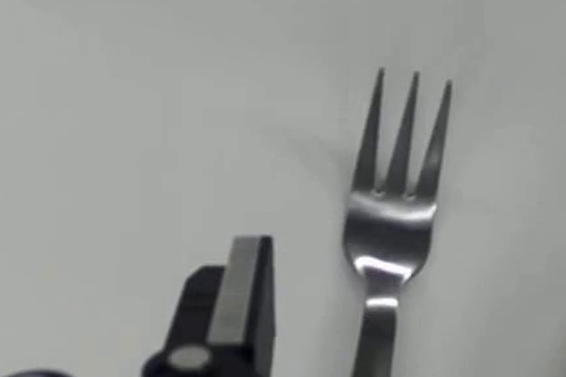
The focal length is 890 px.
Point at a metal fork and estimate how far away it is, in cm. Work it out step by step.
Pixel: (392, 209)
Edges: (344, 236), (429, 251)
Apparent size = sqrt((429 - 344)^2 + (251 - 236)^2) = 86 px
True size ≈ 2.4 cm
Depth = focal length * true size / apparent size = 890 * 2.4 / 86 = 24.8 cm
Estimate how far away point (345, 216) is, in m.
0.255
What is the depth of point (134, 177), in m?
0.254
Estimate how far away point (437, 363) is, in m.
0.255
